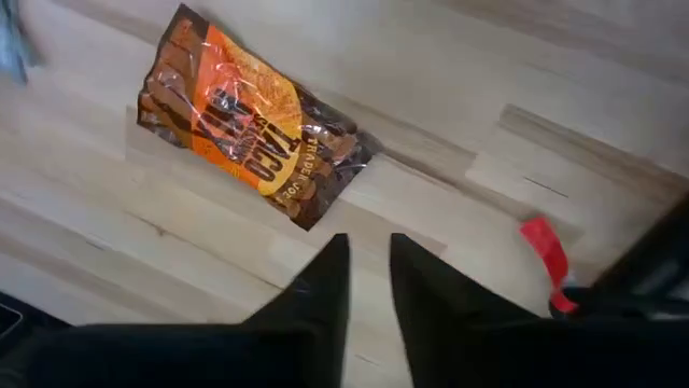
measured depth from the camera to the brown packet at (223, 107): 18.6 cm.
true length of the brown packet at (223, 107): 11.9 cm.
